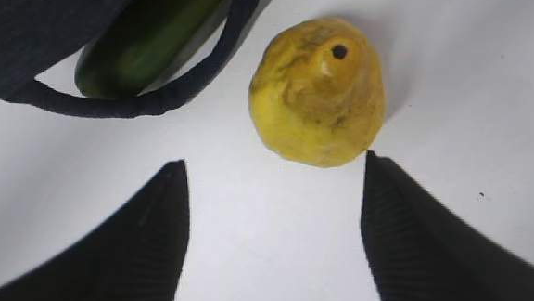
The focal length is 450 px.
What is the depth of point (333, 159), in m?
0.219
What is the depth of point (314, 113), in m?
0.205
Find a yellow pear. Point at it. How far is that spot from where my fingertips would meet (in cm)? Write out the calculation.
Where the fingertips would meet: at (275, 191), depth ≈ 12.1 cm
Yellow pear: at (316, 88), depth ≈ 19.9 cm
Forward = object depth − fingertip depth = 19.9 − 12.1 = 7.8 cm
Right of the fingertips ≈ 1.7 cm
Down from the fingertips ≈ -2.8 cm
Distance = √(forward² + right² + down²) = √(7.8² + 1.7² + (-2.8)²) = 8.5 cm
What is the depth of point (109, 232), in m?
0.083
